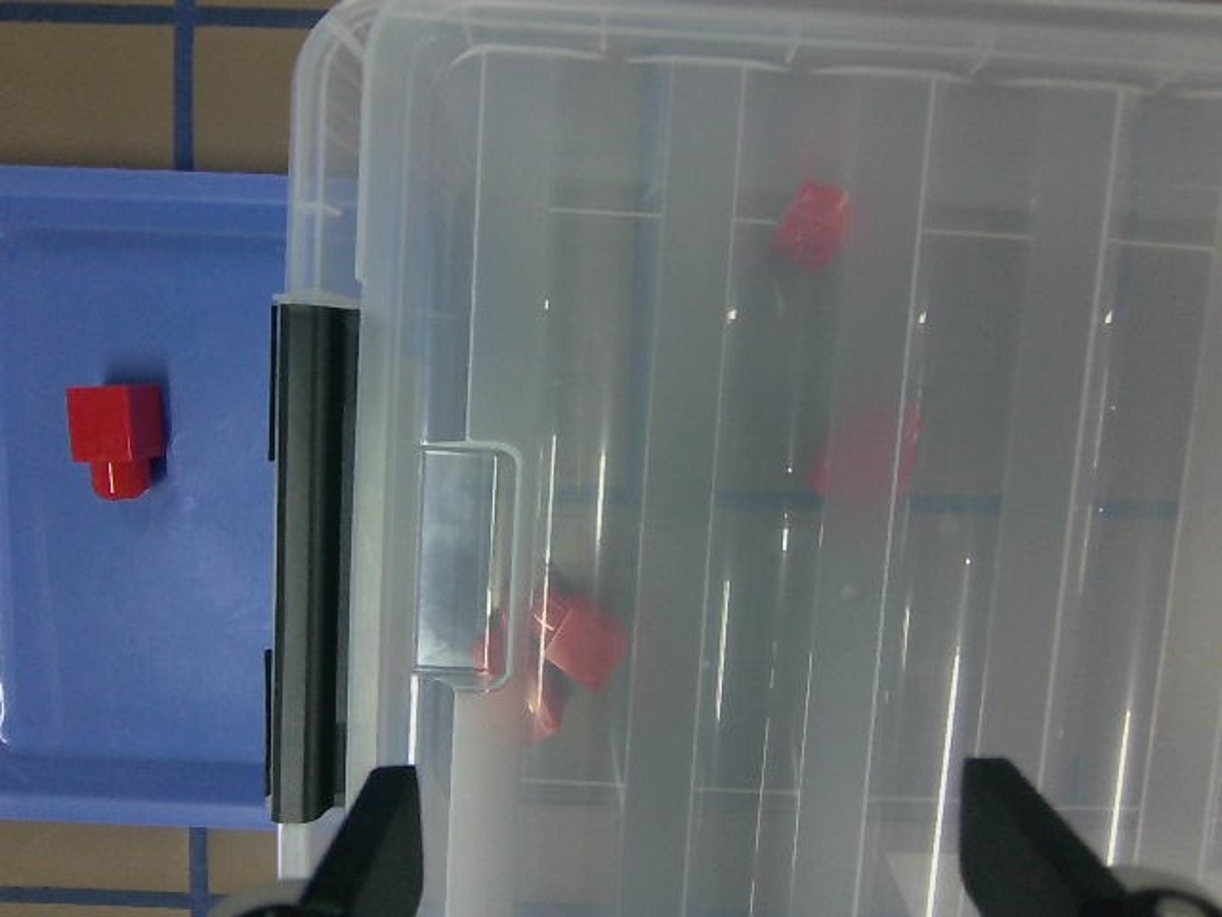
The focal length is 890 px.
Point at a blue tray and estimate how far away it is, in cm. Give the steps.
Location: (115, 648)
Endpoints: (129, 825), (143, 171)
Apparent size = sqrt((143 - 129)**2 + (825 - 171)**2) = 654 px
Physical size ~ 33.8 cm
Depth = focal length * physical size / apparent size = 890 * 33.8 / 654 = 46.0 cm
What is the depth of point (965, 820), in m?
0.146
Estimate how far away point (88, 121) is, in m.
0.449
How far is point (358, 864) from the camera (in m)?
0.115
